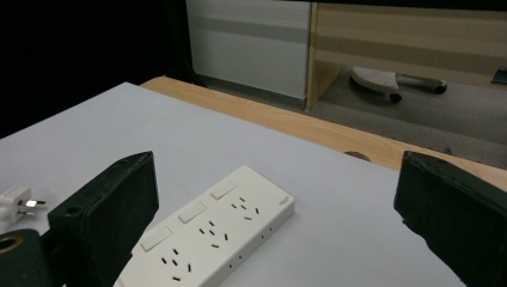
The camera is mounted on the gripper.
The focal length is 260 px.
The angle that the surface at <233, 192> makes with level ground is 2°.
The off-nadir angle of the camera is 52°.
